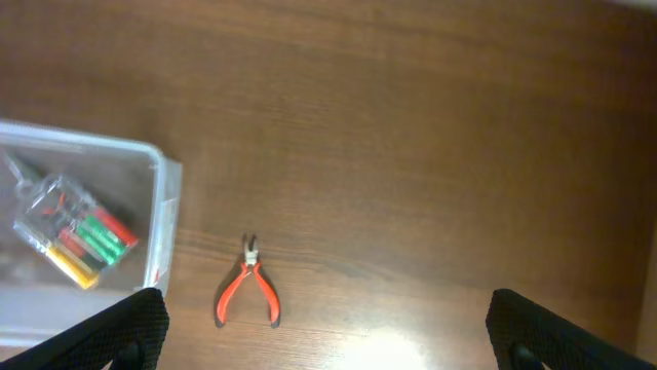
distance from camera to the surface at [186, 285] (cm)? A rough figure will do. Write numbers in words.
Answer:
thirty-nine centimetres
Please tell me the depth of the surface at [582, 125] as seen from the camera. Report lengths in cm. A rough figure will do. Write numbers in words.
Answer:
forty-six centimetres
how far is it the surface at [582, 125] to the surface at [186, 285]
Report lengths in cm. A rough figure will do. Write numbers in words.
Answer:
fifty-six centimetres
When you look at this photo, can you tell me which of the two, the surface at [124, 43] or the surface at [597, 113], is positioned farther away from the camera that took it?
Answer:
the surface at [597, 113]
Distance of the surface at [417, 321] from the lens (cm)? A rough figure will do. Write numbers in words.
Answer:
forty-three centimetres
